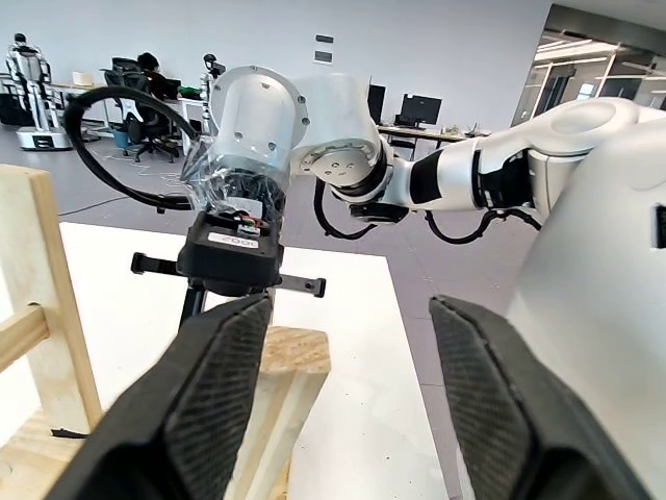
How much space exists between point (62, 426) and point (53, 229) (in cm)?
19.1

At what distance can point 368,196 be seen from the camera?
33.6 centimetres

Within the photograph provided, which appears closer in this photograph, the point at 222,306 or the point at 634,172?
the point at 222,306

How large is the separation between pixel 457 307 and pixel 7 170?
264mm

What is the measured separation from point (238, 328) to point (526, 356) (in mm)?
63

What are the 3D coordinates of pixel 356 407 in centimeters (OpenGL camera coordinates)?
(1.4, -15.2, -36.3)

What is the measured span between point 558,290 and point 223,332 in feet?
0.80

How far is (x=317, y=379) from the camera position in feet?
0.51

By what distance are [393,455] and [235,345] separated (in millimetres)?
305

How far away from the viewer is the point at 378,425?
348 mm

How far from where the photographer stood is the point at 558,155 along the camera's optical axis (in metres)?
0.25

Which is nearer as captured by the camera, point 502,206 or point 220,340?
point 220,340

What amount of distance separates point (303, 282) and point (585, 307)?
0.19 meters

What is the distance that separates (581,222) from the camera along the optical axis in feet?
0.72

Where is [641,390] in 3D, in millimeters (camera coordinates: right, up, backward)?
(169, -65, -178)

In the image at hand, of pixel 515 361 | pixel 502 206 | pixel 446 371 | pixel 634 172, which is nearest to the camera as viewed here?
pixel 515 361

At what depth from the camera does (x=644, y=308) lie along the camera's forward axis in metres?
0.18

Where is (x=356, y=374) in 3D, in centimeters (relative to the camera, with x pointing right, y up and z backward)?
(1.6, -12.7, -40.6)

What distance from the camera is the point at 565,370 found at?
0.22 m

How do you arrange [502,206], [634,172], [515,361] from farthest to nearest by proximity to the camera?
[502,206] → [634,172] → [515,361]

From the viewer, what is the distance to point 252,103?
0.20 metres

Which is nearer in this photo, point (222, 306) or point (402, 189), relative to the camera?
point (222, 306)

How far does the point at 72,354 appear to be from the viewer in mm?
239
